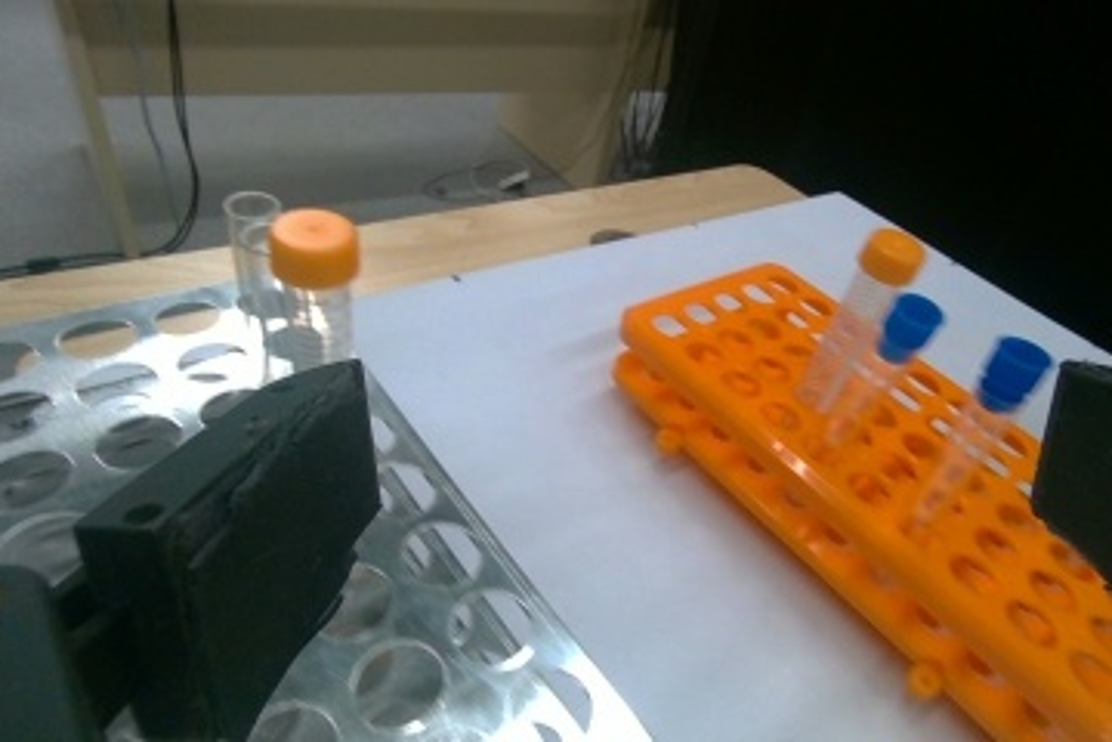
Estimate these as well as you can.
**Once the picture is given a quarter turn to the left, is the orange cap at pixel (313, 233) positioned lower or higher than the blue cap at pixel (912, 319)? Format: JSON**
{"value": "lower"}

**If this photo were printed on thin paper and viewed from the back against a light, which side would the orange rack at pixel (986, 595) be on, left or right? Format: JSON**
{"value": "left"}

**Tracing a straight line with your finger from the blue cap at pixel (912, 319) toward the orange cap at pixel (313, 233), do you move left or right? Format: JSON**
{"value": "left"}

